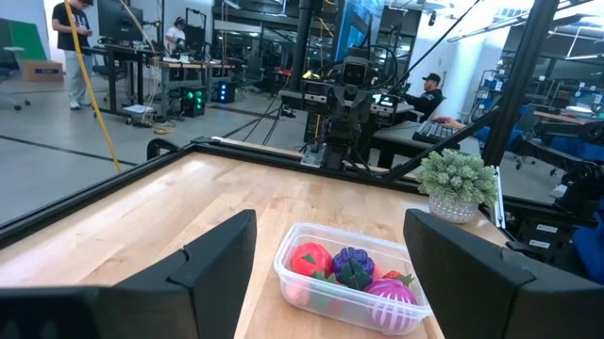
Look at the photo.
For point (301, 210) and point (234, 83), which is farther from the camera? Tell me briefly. Of point (301, 210) and point (234, 83), the more remote from the camera is point (234, 83).
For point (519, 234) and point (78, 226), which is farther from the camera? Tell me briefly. Of point (519, 234) and point (78, 226), the more remote from the camera is point (519, 234).
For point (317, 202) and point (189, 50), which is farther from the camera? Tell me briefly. Of point (317, 202) and point (189, 50), the more remote from the camera is point (189, 50).
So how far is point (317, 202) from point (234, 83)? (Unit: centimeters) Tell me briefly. As the crow flies, point (317, 202) to point (234, 83) is 443.8 cm.
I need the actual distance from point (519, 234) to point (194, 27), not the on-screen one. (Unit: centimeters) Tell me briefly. distance from point (519, 234) to point (194, 27) is roughly 448.8 cm
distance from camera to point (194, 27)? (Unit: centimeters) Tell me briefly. The camera sees point (194, 27) at a depth of 412.8 cm.
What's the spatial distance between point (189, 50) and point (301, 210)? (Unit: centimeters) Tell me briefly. A string stretched from point (189, 50) to point (301, 210) would measure 426.6 cm.
